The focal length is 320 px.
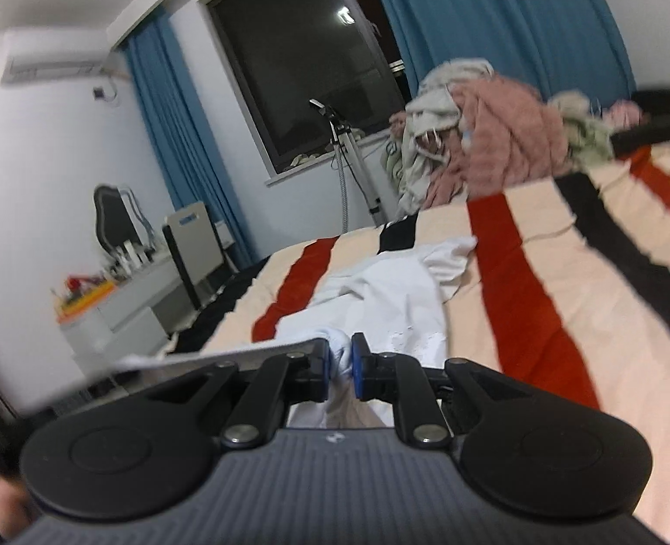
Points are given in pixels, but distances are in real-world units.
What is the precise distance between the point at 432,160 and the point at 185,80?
1698 millimetres

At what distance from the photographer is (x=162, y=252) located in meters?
1.735

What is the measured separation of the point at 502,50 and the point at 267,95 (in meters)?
1.439

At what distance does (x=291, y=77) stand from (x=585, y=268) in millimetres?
1935

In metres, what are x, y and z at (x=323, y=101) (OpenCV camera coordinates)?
(-0.074, -1.034, 1.761)

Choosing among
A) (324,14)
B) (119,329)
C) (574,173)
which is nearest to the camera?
(574,173)

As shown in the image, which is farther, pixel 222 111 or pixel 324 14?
pixel 222 111

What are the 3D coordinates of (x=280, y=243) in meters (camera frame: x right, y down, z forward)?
(-0.362, -0.192, 2.106)

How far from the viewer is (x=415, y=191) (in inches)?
50.63

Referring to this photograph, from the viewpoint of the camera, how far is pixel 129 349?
1.154m

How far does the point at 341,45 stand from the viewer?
157.9cm

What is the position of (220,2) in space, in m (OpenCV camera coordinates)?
(-0.794, -1.852, 1.534)

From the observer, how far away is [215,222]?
201.7cm

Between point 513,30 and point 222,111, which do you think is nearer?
point 513,30

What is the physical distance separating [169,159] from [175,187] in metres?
0.203

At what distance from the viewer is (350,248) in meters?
0.716

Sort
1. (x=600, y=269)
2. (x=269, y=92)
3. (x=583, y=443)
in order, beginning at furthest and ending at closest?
1. (x=269, y=92)
2. (x=600, y=269)
3. (x=583, y=443)

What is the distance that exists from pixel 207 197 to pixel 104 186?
70.8 centimetres

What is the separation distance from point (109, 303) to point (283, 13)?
1.913m

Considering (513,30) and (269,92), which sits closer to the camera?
(513,30)

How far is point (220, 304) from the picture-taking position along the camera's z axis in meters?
0.685

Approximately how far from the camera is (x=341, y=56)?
5.293 ft

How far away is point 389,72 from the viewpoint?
158.9 centimetres
